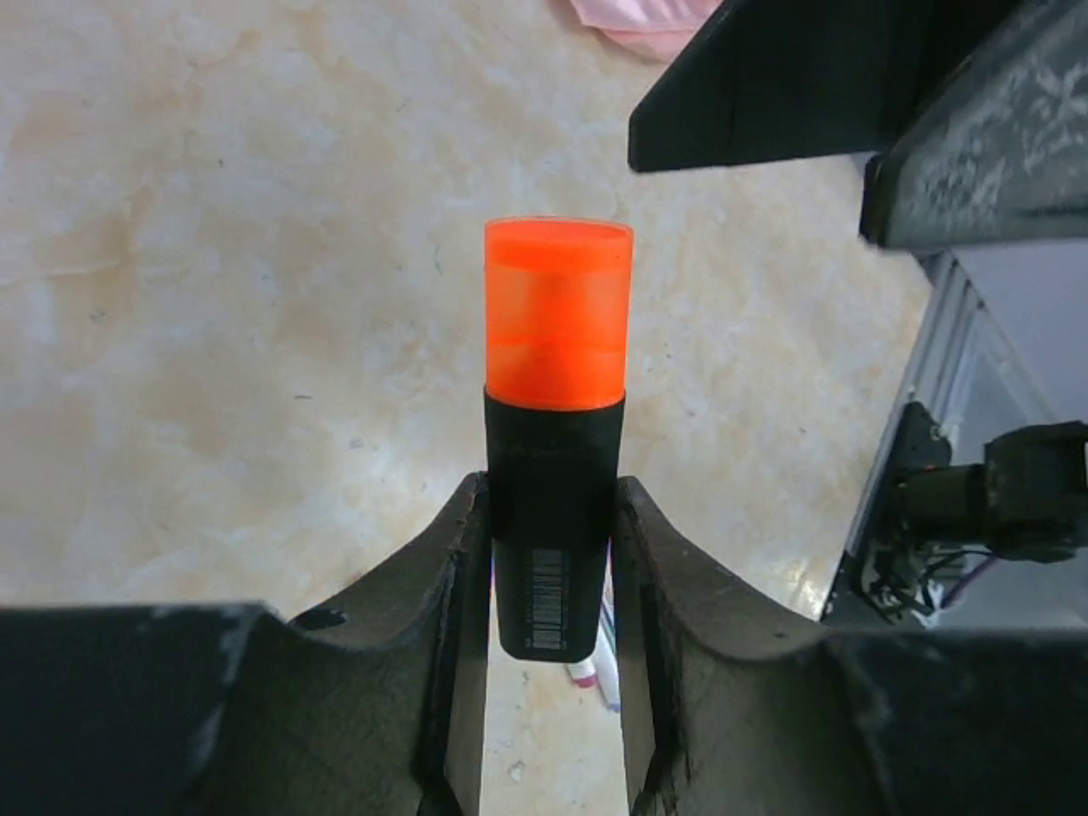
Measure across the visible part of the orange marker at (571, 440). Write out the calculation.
Physical span ≈ 2.6 cm
Edge pixels: (487, 440), (619, 440)
Span in the image = 619 - 487 = 132 px
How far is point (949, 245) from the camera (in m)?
0.082
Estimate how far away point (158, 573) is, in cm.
25.3
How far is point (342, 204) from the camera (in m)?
0.323
